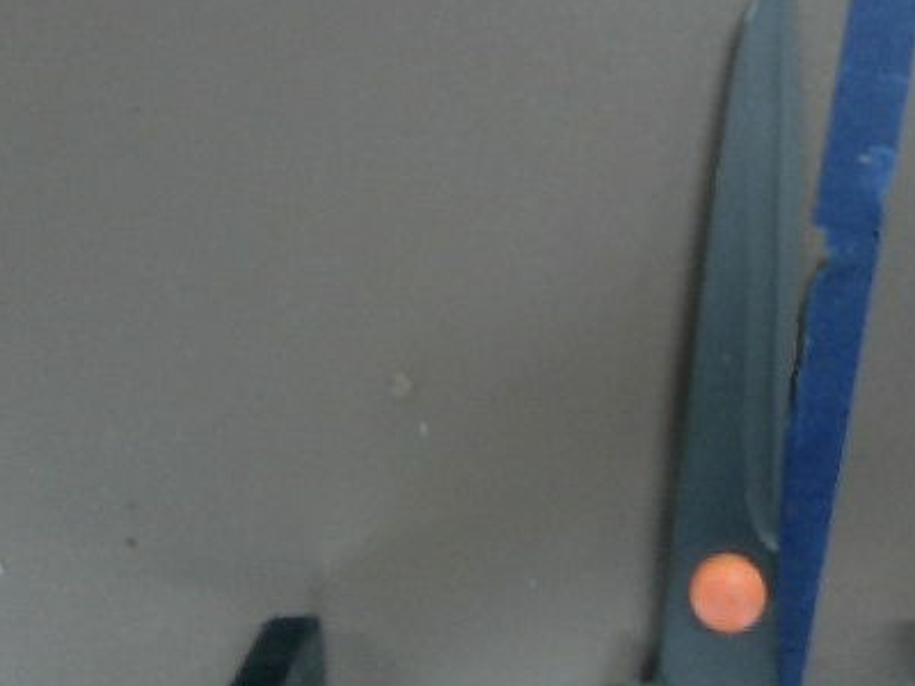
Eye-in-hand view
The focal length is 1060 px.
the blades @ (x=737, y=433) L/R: Right
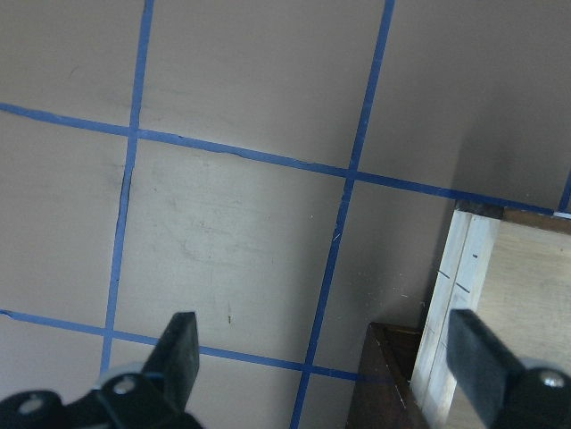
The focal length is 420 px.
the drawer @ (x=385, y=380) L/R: Right
